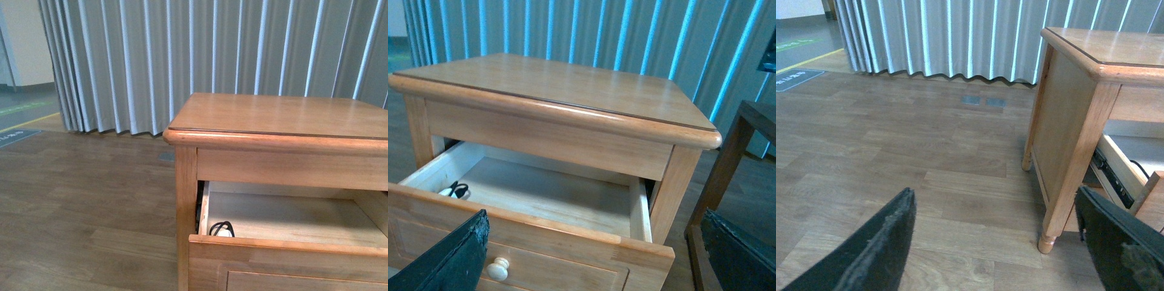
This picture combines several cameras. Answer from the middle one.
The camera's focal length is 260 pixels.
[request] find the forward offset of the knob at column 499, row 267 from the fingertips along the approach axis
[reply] 115 millimetres
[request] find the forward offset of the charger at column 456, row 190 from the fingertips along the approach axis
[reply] 273 millimetres
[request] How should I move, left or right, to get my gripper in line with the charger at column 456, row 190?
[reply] left
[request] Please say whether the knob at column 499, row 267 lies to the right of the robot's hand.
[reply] nope
